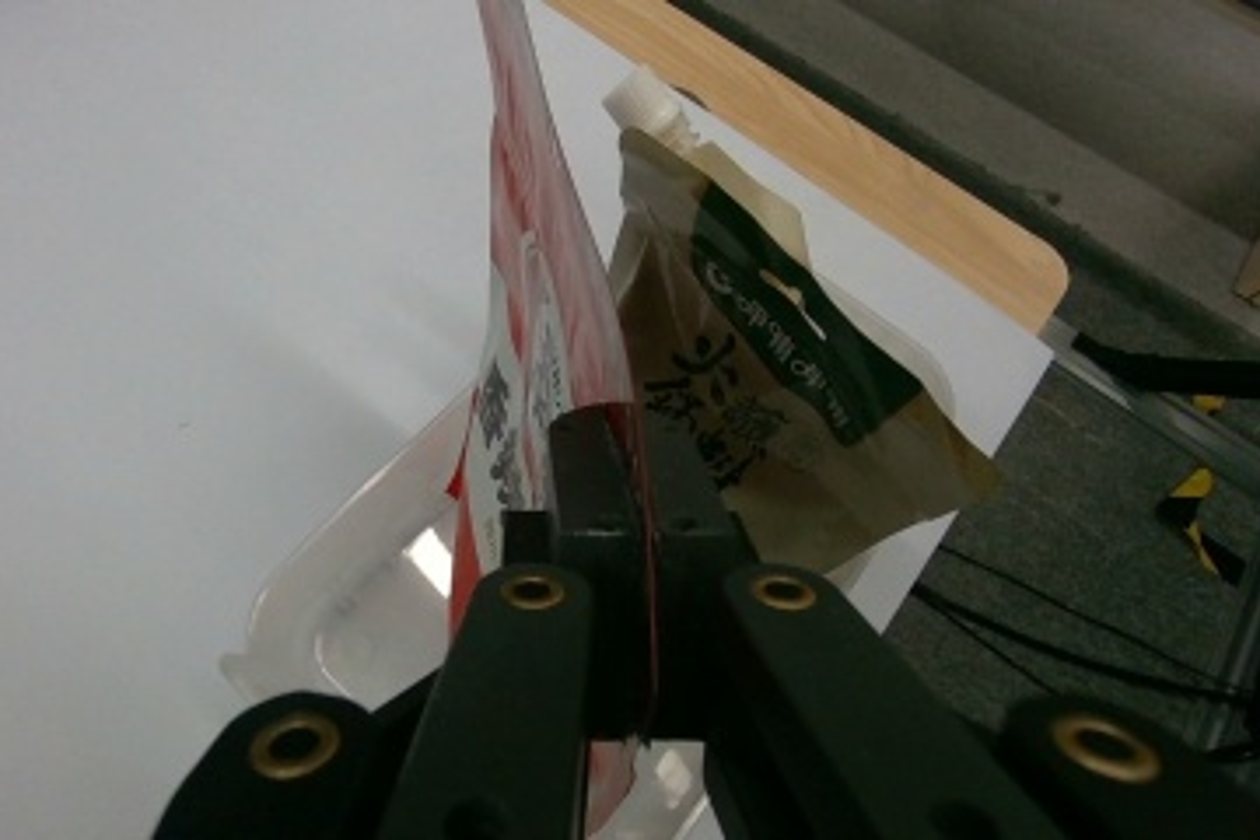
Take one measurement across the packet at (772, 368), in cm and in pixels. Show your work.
Real size ≈ 12.7 cm
Edge pixels: (624, 181), (898, 526)
Size in the image = sqrt((898 - 624)^2 + (526 - 181)^2) = 441 px
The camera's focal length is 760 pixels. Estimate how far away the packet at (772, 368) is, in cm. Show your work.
Distance = focal length * real size / size in the image = 760 * 12.7 / 441 = 21.9 cm
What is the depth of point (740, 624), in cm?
6.7
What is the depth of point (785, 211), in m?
0.20
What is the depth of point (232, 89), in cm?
41.5
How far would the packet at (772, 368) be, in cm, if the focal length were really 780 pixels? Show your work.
Distance = focal length * real size / size in the image = 780 * 12.7 / 441 = 22.5 cm
